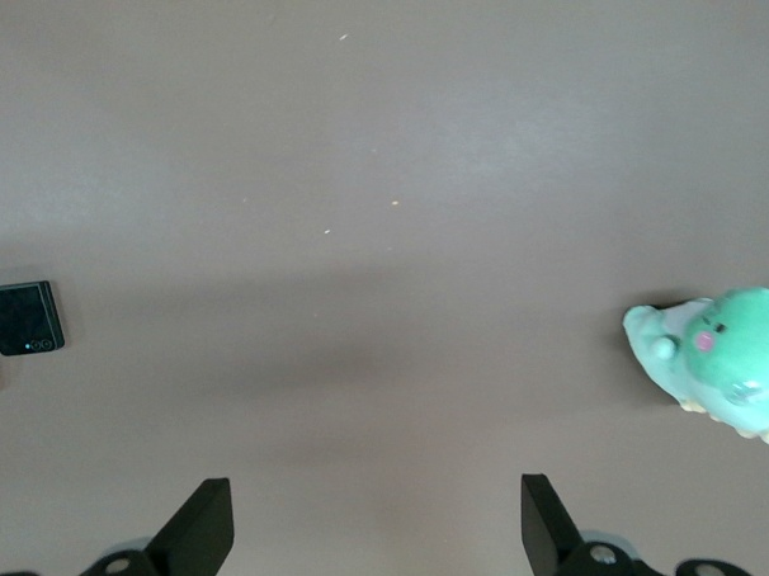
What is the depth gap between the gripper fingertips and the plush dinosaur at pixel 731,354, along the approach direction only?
Roughly 0.235 meters ahead of the tips.
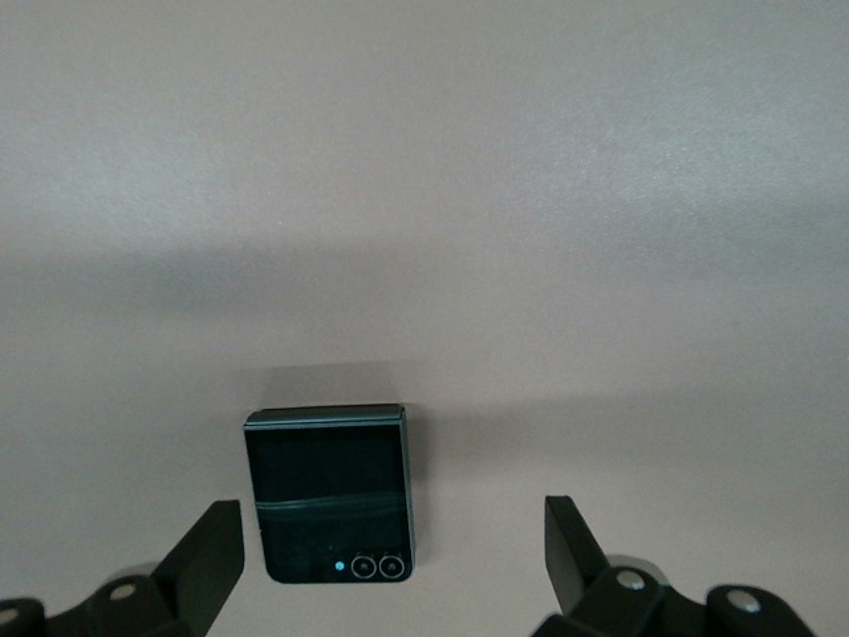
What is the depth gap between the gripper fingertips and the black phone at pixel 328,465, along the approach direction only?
Roughly 0.062 meters ahead of the tips.
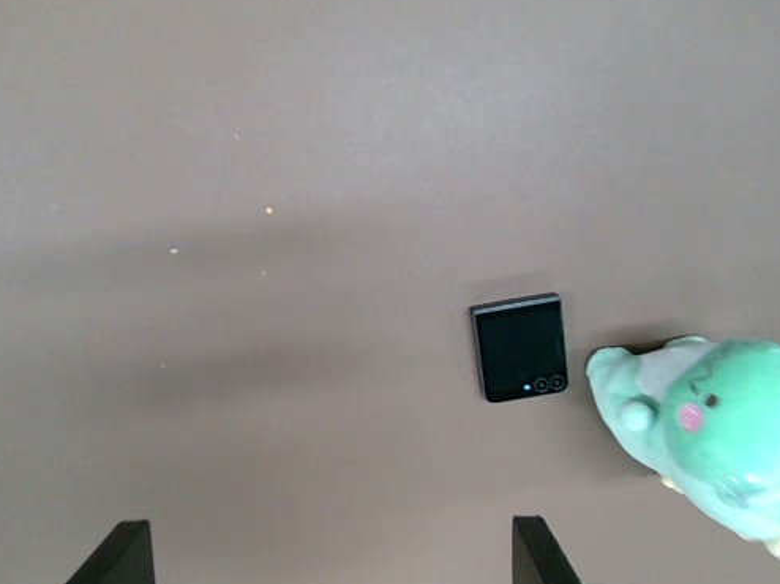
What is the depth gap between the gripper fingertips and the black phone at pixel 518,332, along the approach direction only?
Roughly 0.332 meters ahead of the tips.
